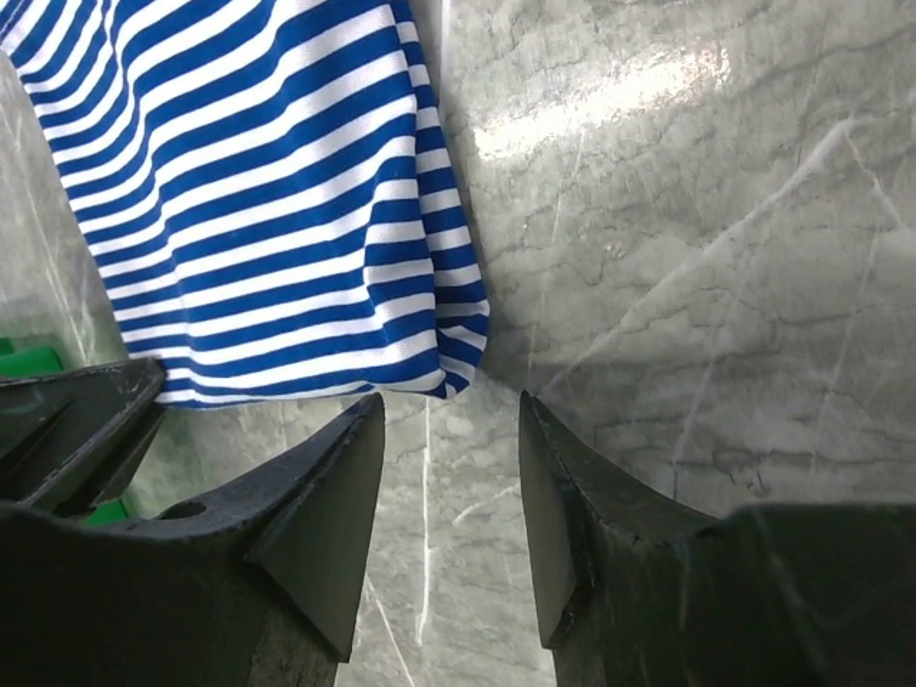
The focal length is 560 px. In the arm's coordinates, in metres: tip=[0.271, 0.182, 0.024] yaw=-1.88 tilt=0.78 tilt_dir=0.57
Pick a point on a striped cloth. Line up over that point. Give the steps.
Striped cloth: at (252, 163)
Going straight down, the gripper lands at: (480, 390)
Gap right in the picture ≈ -0.059 m
Gap up in the picture ≈ 0.060 m
Picture right, in the arm's axes = (cos(yaw), sin(yaw)) = (cos(-1.88), sin(-1.88)) = (-0.304, -0.953)
Picture up, in the arm's axes = (-sin(yaw), cos(yaw)) = (0.953, -0.304)
Move = gap right · picture right + gap up · picture up = -0.059 · (-0.304, -0.953) + 0.060 · (0.953, -0.304) = (0.075, 0.038) m
Target = tip + move = (0.271, 0.182) + (0.075, 0.038) = (0.346, 0.220) m
Distance to move = √(0.075² + 0.038²) = 0.084 m
Lined up before the move (within 0.02 m)? 0.084 ≥ 0.02, so no
